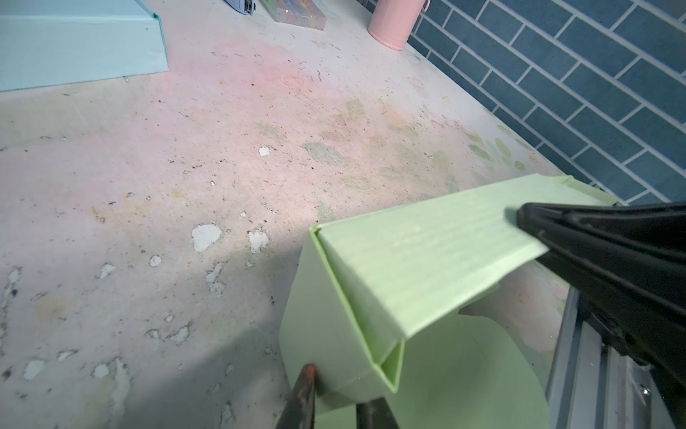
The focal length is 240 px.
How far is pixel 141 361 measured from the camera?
12.5cm

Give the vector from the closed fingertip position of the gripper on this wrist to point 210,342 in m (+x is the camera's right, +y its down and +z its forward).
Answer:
(-0.071, 0.007, 0.045)

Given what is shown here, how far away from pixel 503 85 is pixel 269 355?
0.714 metres

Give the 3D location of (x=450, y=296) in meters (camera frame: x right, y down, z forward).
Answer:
(0.031, 0.016, 0.064)

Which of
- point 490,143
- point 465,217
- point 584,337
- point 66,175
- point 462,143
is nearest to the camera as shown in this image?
point 465,217

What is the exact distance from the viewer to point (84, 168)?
0.168 meters

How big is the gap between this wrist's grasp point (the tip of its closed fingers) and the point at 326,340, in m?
0.020

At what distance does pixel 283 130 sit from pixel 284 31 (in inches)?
9.52

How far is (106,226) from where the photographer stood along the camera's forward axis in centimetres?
15.3

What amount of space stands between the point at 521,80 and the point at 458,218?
65.2cm

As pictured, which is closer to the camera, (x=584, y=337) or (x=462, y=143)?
(x=584, y=337)

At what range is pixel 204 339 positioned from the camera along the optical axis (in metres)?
0.139

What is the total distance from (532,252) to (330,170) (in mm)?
195

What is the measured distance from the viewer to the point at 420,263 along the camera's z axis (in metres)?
0.072

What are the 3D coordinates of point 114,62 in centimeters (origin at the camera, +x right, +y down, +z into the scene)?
(-19.3, -14.2, 21.3)

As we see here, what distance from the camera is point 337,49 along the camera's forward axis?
0.427 metres

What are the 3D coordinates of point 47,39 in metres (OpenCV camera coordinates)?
(-0.210, -0.135, 0.178)

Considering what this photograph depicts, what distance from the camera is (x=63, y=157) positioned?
16.7 cm

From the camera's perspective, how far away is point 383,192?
26.3cm

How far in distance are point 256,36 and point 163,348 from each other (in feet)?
1.296

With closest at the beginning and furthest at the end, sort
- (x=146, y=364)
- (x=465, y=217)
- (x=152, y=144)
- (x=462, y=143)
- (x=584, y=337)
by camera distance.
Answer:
(x=465, y=217)
(x=146, y=364)
(x=152, y=144)
(x=584, y=337)
(x=462, y=143)

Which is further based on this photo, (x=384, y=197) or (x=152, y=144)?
(x=384, y=197)

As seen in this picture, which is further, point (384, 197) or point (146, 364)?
point (384, 197)

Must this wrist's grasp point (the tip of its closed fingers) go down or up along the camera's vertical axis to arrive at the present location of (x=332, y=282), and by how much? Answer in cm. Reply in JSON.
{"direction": "up", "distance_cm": 3.7}

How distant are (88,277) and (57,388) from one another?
5.2 centimetres

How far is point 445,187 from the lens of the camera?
1.025ft

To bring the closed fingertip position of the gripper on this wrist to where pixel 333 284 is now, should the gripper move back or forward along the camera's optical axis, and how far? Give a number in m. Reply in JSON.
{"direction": "back", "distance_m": 0.022}
